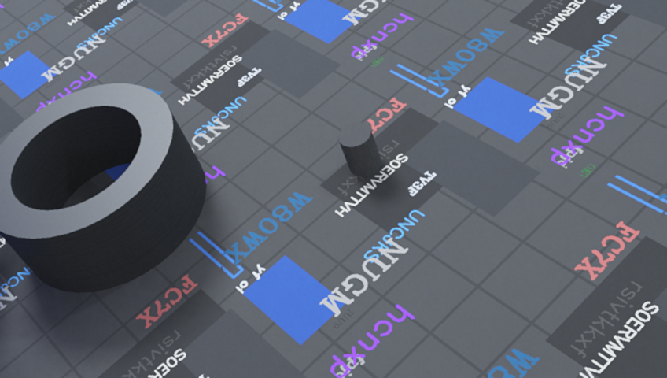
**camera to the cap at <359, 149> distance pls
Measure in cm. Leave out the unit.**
46.8

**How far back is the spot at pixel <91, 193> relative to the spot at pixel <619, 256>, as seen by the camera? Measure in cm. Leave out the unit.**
12.7

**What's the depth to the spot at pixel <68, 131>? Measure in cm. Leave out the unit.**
51.8

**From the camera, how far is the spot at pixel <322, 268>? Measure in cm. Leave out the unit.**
45.0

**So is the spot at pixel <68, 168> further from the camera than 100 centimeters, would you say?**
No.

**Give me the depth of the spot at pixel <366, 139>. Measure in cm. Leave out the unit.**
46.7

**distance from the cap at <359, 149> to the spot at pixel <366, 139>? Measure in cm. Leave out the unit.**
0.6

